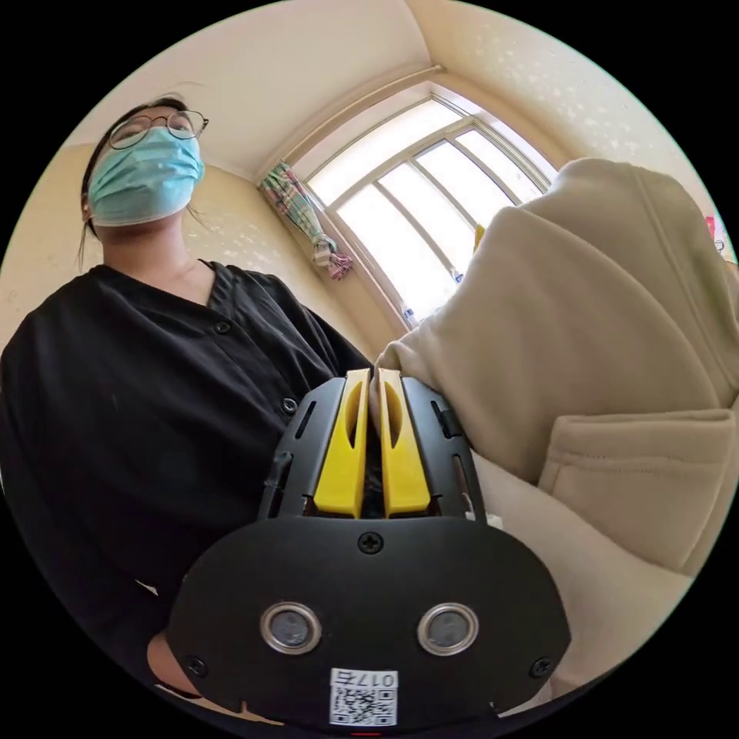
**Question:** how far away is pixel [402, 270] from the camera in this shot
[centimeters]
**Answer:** It's 173.1 cm away.

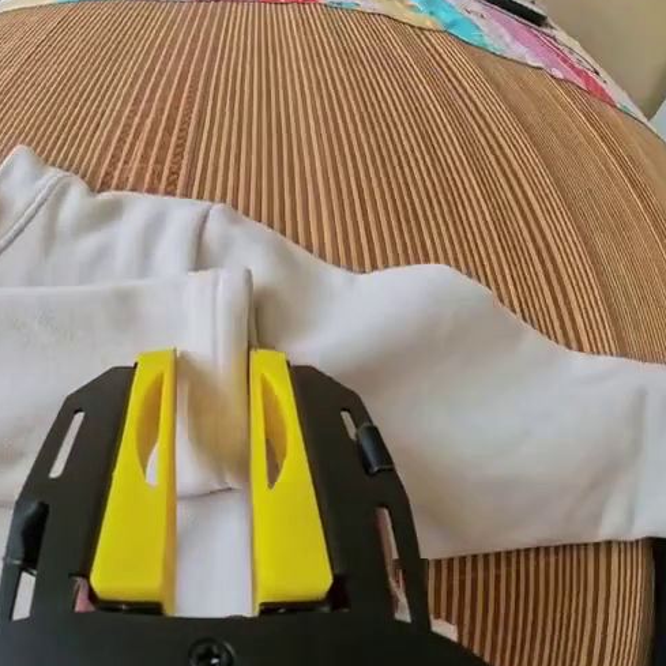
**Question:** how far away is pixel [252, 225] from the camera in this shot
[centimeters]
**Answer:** It's 22.7 cm away.

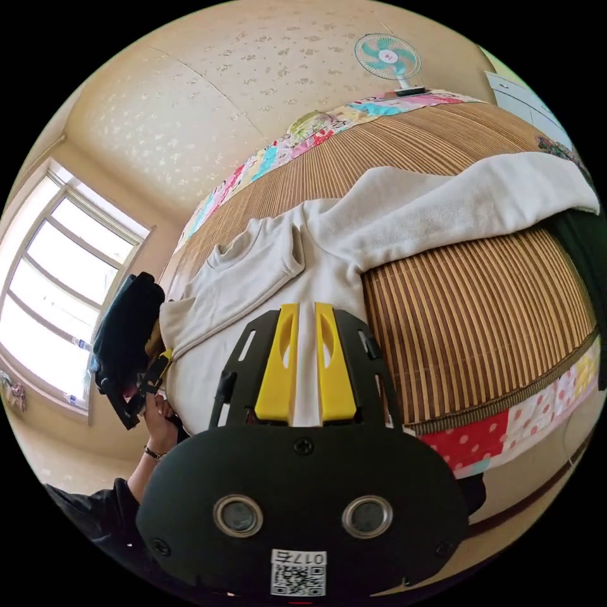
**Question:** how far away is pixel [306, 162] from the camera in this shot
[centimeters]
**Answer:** It's 47.8 cm away.

